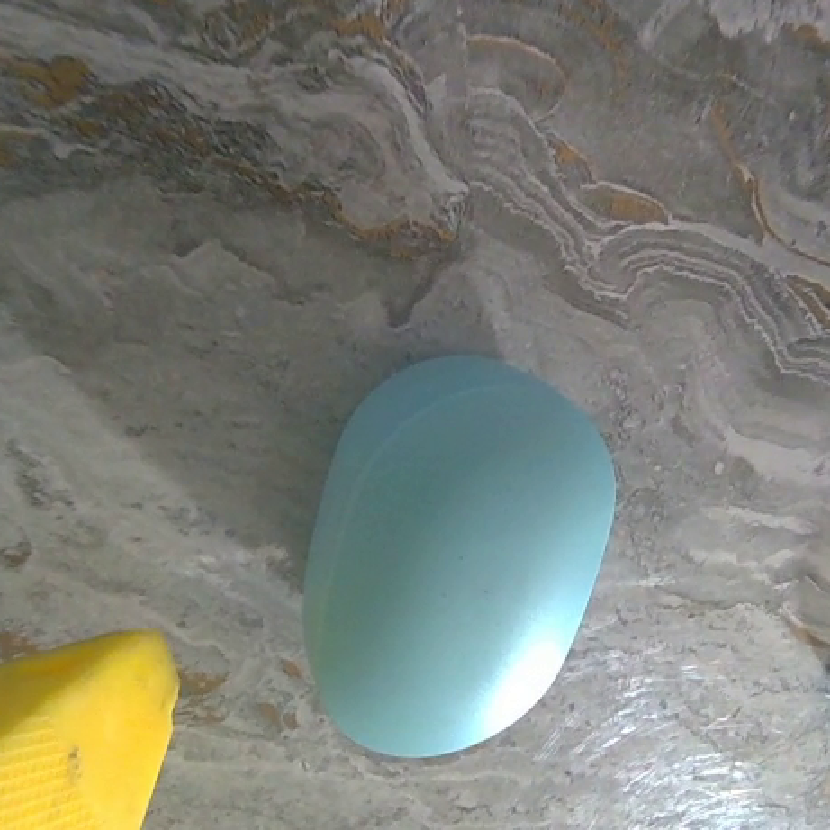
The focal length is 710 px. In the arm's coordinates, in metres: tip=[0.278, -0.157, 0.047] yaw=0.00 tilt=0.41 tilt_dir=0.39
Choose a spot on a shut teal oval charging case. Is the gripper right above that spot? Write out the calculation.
Shut teal oval charging case: pixel (460, 550)
Spot straight below the gripper: (493, 627)
Offset right in the image ~ -0.005 m
Offset up in the image ~ 0.014 m
Image right, in the arm's axes = (cos(yaw), sin(yaw)) = (cos(0.00), sin(0.00)) = (1.000, 0.000)
Image up, in the arm's axes = (-sin(yaw), cos(yaw)) = (0.000, 1.000)
Move = offset right * image right + offset up * image up = -0.005 * (1.000, 0.000) + 0.014 * (0.000, 1.000) = (-0.005, 0.014) m
New position = tip + move = (0.278, -0.157) + (-0.005, 0.014) = (0.273, -0.143) m
Length of the move = sqrt((-0.005)**2 + 0.014**2) = 0.015 m
Lined up (within 0.02 m)? 0.015 < 0.02, so yes
